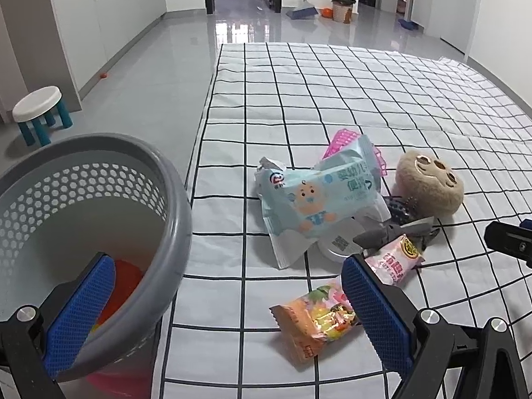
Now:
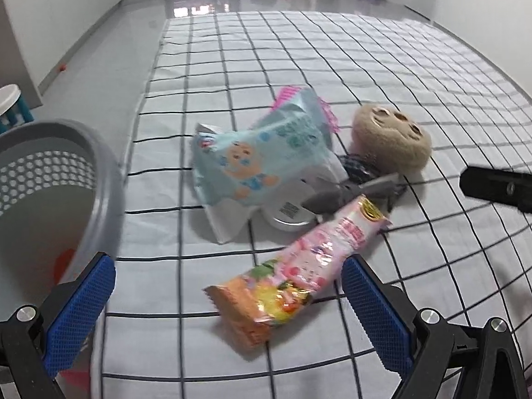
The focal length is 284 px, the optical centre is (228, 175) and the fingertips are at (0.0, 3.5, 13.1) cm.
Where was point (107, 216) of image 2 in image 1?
[178, 236]
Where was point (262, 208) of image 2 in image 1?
[319, 241]
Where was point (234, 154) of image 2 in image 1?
[302, 192]
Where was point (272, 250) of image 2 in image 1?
[324, 277]
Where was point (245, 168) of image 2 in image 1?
[310, 205]
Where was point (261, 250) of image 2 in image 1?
[315, 277]
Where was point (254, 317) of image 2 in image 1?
[311, 334]
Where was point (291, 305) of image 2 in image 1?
[341, 325]
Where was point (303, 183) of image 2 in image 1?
[353, 219]
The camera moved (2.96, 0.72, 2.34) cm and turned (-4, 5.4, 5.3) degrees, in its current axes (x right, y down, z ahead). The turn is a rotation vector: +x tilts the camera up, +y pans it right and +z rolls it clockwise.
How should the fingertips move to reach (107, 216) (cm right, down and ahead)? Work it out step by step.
In image 1: (178, 236)
Lens distortion: too large to triangulate
Estimated depth: about 17.5 cm
Right of the camera: about -8.0 cm
Down from the camera: about 2.7 cm
Offset = (right, down, depth) - fingertips = (-8.0, 2.7, 17.5) - (0.0, 3.5, 13.1) = (-8.0, -0.8, 4.4) cm
Would closing now pinch that exact spot? no
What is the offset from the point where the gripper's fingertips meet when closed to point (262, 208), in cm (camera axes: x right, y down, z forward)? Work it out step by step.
In image 1: (319, 241)
Lens distortion: too large to triangulate
Estimated depth: about 18.6 cm
Right of the camera = (x - centre x) * depth / focal length = (262 - 228) * 18.6 / 284 = 2.2 cm
Down from the camera = (y - centre y) * depth / focal length = (208 - 175) * 18.6 / 284 = 2.2 cm
Offset = (right, down, depth) - fingertips = (2.2, 2.2, 18.6) - (0.0, 3.5, 13.1) = (2.2, -1.3, 5.5) cm
Would closing now pinch that exact spot? no
